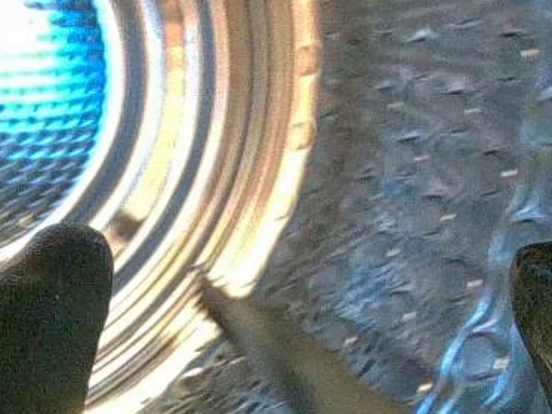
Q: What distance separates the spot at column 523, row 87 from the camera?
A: about 32 centimetres
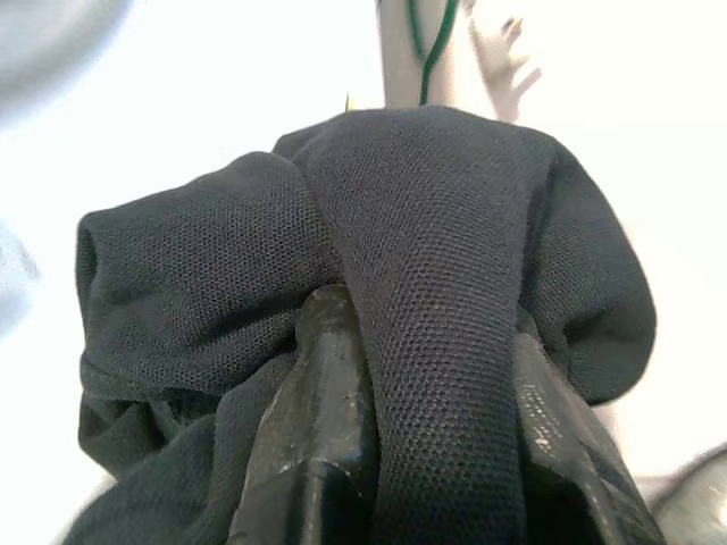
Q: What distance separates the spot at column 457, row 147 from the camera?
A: about 8 centimetres
